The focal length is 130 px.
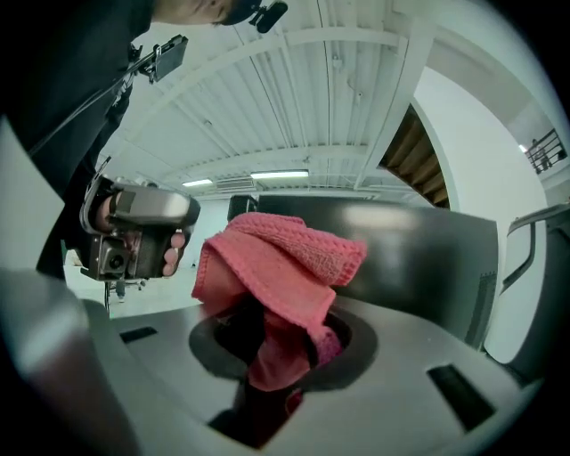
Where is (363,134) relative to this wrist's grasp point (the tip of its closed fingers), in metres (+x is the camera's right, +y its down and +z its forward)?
(1.273, -1.457, 1.582)

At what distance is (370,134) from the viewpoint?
1638 mm

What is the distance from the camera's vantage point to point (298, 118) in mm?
1634

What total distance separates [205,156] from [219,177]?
97.3 cm

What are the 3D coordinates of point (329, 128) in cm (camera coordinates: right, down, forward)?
(70.8, -144.2, 171.0)

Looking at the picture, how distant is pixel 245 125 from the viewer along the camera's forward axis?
1.806m

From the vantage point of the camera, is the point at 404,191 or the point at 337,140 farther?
the point at 404,191

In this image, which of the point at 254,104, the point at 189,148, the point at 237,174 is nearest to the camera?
the point at 254,104

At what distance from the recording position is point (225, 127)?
1844 millimetres

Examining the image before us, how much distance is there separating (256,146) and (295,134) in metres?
0.783

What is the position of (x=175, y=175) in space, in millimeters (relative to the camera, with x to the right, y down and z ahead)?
(-3176, -1471, 3226)

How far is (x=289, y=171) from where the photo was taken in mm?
2460

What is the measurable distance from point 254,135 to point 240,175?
1508mm

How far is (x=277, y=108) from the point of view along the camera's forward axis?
4.856 ft

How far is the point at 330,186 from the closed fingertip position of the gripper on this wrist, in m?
3.771

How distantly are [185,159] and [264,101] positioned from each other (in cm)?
250.4

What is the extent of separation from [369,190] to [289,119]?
236.2cm

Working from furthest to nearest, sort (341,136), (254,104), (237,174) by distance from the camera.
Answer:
(237,174) → (341,136) → (254,104)

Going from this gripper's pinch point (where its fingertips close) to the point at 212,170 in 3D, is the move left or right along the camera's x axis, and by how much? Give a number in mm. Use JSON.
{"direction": "left", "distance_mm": 1652}

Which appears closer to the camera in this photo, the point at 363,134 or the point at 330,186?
the point at 363,134

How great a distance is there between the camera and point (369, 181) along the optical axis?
2.662 meters

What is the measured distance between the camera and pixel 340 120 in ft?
5.053

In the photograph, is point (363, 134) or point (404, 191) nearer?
point (363, 134)

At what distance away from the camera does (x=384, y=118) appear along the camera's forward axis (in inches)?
43.32

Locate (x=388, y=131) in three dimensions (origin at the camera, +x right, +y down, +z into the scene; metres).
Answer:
(1.351, -1.192, 1.245)

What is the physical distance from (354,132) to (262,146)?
5.304 ft
